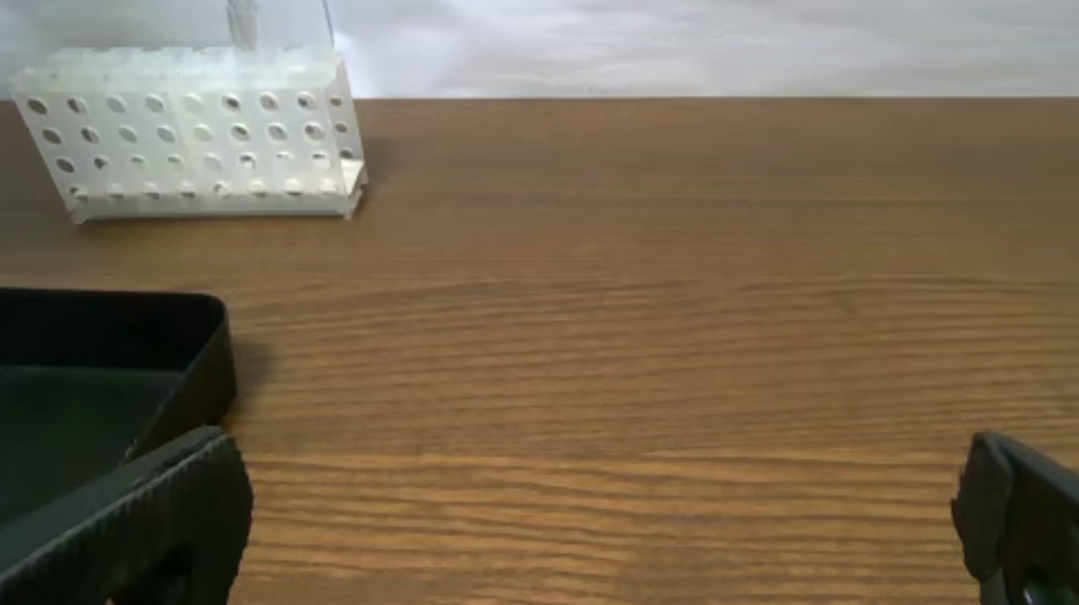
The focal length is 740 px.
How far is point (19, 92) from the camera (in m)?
0.419
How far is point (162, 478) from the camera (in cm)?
8.4
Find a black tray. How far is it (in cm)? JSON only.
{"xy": [113, 379], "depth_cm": 34.2}
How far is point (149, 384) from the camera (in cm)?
33.9
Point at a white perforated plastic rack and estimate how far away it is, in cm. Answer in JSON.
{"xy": [178, 131], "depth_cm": 43.3}
